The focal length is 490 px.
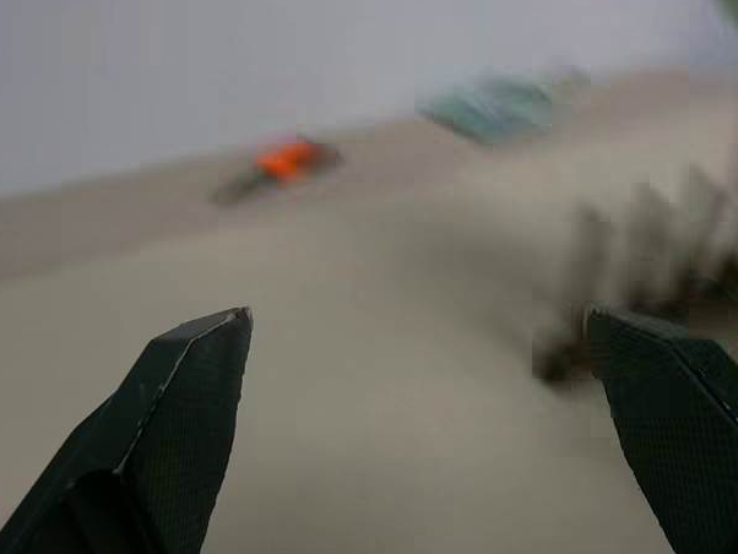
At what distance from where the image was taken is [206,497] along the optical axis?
76 millimetres

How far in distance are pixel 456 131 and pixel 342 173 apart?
0.174 m

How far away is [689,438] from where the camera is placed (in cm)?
6.9

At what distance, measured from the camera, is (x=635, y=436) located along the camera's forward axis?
84mm

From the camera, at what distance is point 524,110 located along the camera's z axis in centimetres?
60.5

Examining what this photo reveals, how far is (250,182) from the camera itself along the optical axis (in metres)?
0.496

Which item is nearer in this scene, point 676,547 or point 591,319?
point 676,547

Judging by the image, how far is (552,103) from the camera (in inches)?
25.24

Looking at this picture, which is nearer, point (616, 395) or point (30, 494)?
point (30, 494)

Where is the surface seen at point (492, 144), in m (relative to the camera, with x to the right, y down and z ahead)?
(0.138, -0.149, 0.541)

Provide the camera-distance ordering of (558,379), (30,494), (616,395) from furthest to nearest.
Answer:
1. (558,379)
2. (616,395)
3. (30,494)

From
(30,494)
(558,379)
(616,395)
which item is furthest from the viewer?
(558,379)

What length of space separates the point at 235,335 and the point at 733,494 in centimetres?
8.2

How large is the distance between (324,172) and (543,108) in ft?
1.063

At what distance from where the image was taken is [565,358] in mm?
249

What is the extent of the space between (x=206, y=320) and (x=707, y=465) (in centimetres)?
8.3

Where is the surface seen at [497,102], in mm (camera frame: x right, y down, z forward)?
(163, -223, 614)

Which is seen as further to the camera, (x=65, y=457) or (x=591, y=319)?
(x=591, y=319)

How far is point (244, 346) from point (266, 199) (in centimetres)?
37.8

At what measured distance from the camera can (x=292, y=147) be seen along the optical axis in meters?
0.522

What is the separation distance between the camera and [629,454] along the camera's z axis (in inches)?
3.38

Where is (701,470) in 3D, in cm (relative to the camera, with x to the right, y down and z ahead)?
(4.7, 2.7, 6.6)

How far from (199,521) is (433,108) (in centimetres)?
63.0
